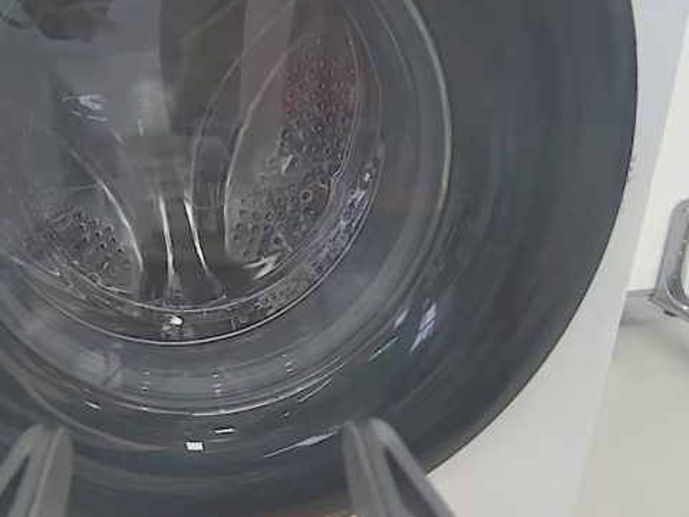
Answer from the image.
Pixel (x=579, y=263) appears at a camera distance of 41.6 cm.
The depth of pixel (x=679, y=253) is 122.3 cm.
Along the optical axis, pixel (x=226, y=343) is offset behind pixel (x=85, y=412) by 6.2 cm.
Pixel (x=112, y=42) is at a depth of 36.8 cm.
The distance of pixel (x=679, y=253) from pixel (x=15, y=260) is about 108.9 cm.
